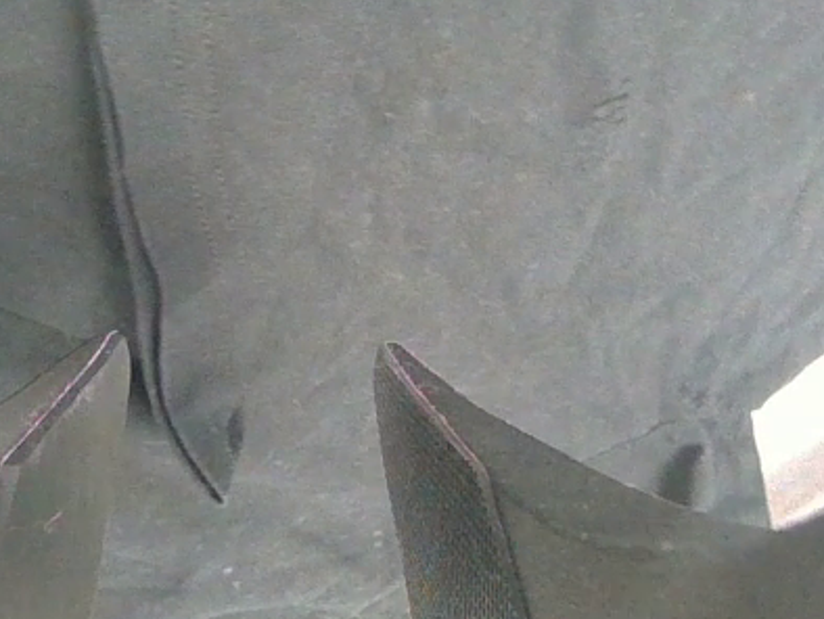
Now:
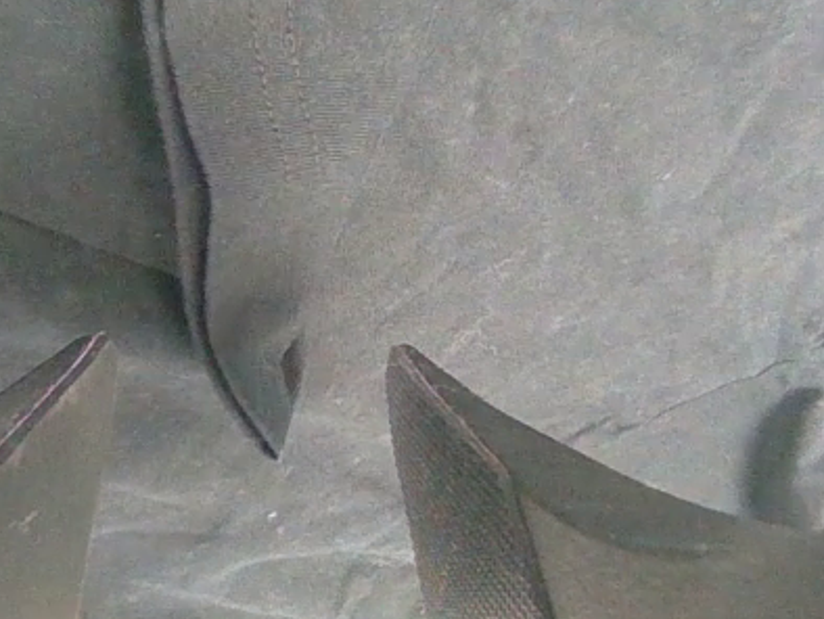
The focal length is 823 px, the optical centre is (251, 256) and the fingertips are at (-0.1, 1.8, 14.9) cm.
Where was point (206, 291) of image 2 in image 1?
[160, 367]
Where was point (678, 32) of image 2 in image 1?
[525, 155]
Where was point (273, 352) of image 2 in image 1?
[219, 419]
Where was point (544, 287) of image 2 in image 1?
[447, 361]
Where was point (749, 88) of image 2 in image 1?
[591, 195]
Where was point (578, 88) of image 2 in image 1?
[452, 200]
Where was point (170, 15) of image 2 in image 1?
[128, 160]
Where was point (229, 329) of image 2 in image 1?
[180, 398]
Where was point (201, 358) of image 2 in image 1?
[161, 424]
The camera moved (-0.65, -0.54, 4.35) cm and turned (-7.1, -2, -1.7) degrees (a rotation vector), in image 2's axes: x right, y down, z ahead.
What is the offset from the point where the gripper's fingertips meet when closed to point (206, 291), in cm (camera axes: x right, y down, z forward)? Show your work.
Match in image 1: (160, 367)
Lens distortion: small
Corrected for the turn = (160, 367) rotated by (7.1, 2, 1.7) degrees = (188, 262)
Disparity in y = 262 - 291 = -29 px
Pixels from centre = 262 - 256 = 6 px
Depth = (focal length * move down - pixels from centre * move ahead) / disparity = (823 * (-0.54) - 6 * 4.35) / (-29) = (-444.42 - 26.1) / (-29) = -470.52 / (-29) = 16.2 cm
Right of the camera = (x - centre x) * depth / focal length = (206 - 251) * 16.2 / 823 = -0.9 cm
Down from the camera = (y - centre y) * depth / focal length = (291 - 256) * 16.2 / 823 = 0.7 cm
Offset = (right, down, depth) - fingertips = (-0.9, 0.7, 16.2) - (-0.1, 1.8, 14.9) = (-0.8, -1.1, 1.3) cm
Between the fingers? no
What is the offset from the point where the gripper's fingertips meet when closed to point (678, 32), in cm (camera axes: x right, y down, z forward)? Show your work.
Match in image 1: (525, 155)
Lens distortion: small
Corrected for the turn = (525, 155) rotated by (7.1, 2, 1.7) degrees = (569, 56)
Disparity in x = 569 - 678 = -109 px
Pixels from centre = 569 - 251 = 318 px
Depth = (focal length * move right - pixels from centre * move ahead) / disparity = (823 * (-0.65) - 318 * 4.35) / (-109) = (-534.95 - 1383.3) / (-109) = -1918.25 / (-109) = 17.6 cm
Right of the camera ~ 9.3 cm
Down from the camera ~ -4.9 cm
Offset = (right, down, depth) - fingertips = (9.3, -4.9, 17.6) - (-0.1, 1.8, 14.9) = (9.4, -6.7, 2.7) cm
Between the fingers? no
